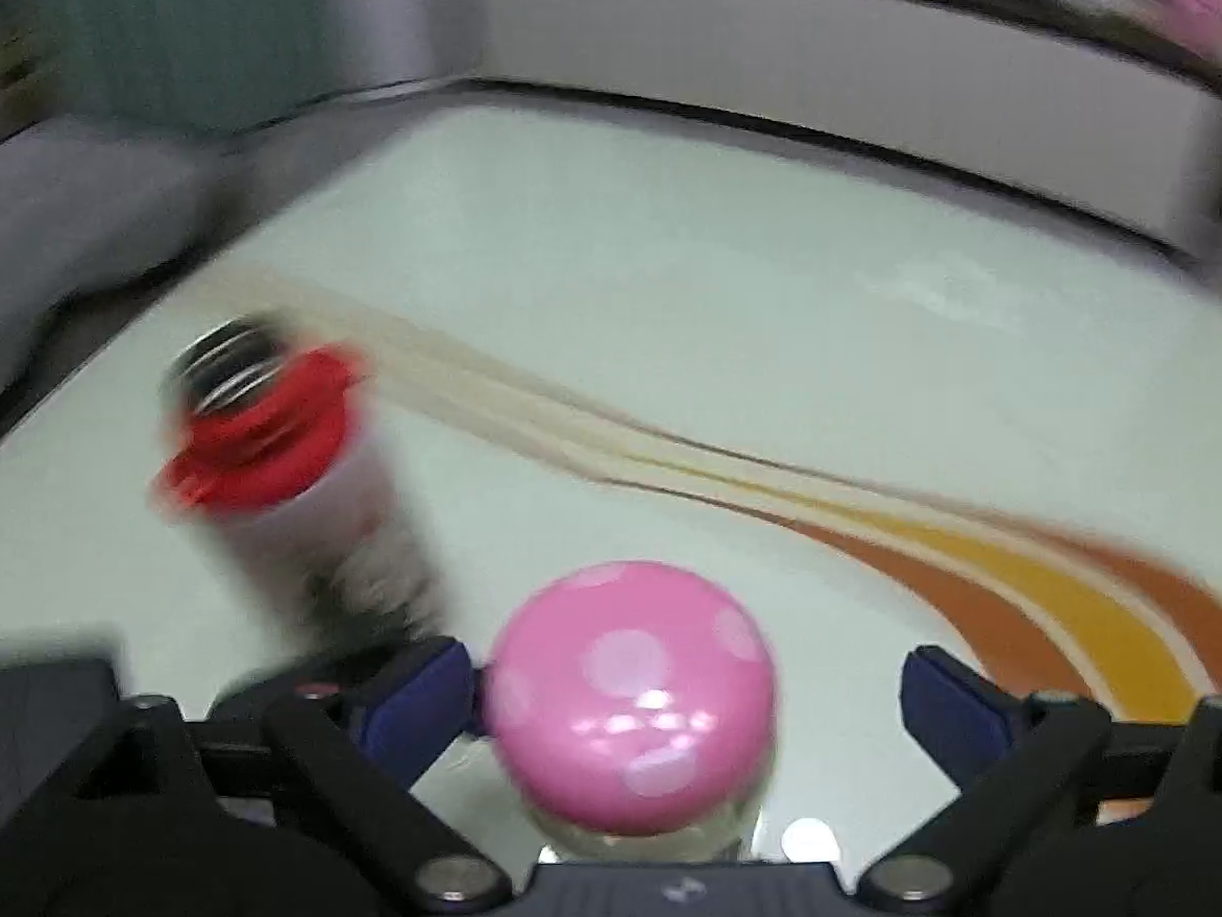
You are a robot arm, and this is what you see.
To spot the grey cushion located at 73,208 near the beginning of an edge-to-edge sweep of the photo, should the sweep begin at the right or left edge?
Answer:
left
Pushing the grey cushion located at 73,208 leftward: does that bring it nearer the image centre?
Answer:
no
